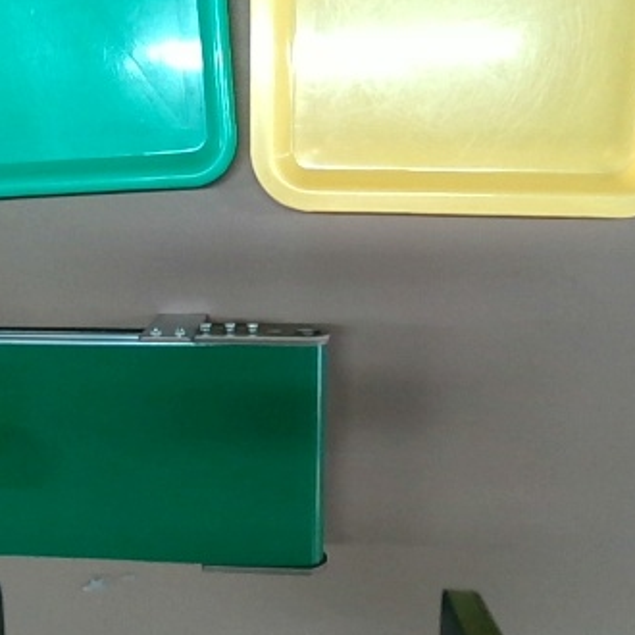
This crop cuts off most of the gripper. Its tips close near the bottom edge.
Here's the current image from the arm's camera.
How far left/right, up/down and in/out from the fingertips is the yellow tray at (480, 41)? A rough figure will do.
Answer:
138 millimeters right, 207 millimeters up, 319 millimeters forward.
